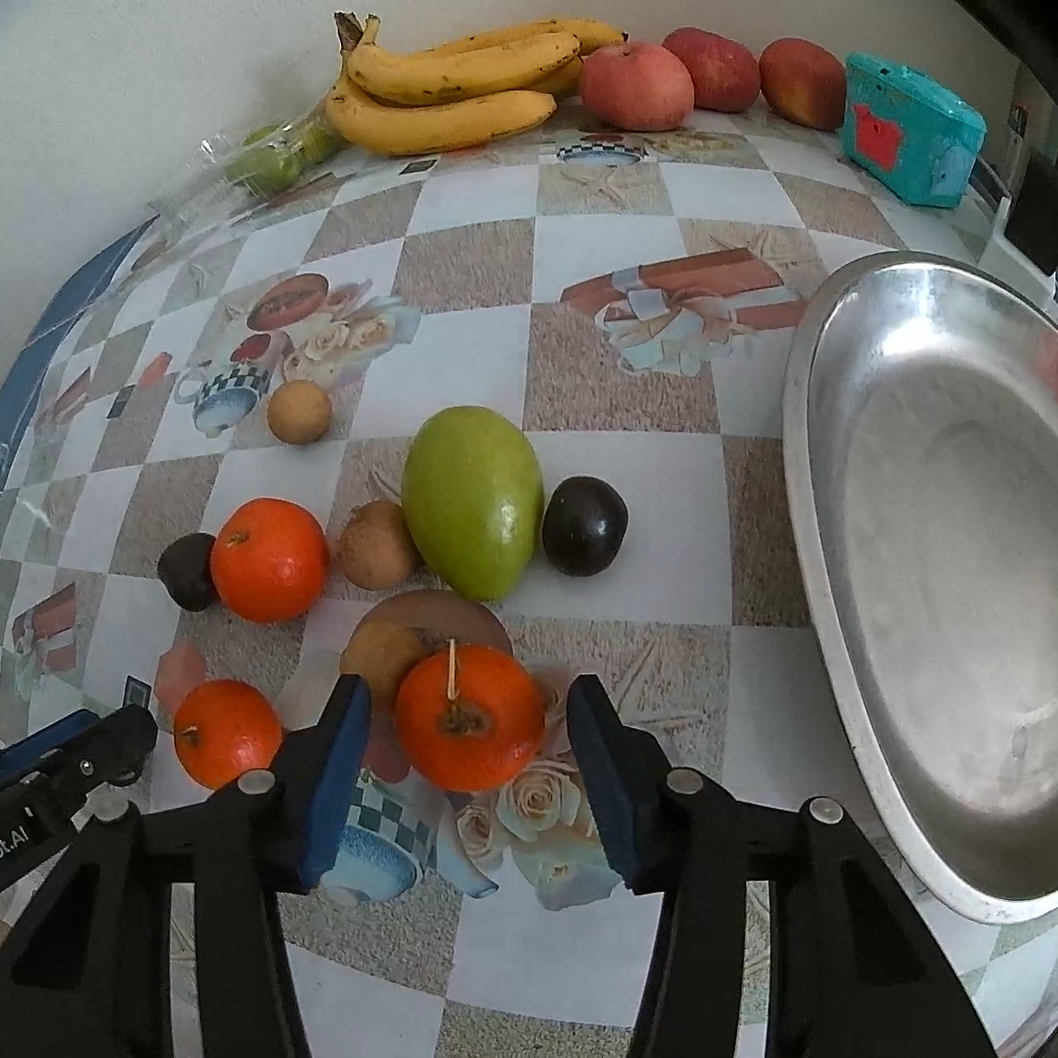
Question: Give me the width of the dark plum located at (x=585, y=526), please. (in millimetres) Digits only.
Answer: 22

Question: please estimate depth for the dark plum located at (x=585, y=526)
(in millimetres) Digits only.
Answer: 125

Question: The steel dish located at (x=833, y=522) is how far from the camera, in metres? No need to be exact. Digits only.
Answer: 0.12

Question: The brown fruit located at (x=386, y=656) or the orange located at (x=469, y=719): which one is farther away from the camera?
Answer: brown fruit

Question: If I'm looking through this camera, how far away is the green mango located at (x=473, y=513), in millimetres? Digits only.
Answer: 125

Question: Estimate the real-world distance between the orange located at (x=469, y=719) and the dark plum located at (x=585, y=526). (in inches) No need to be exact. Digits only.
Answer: 2

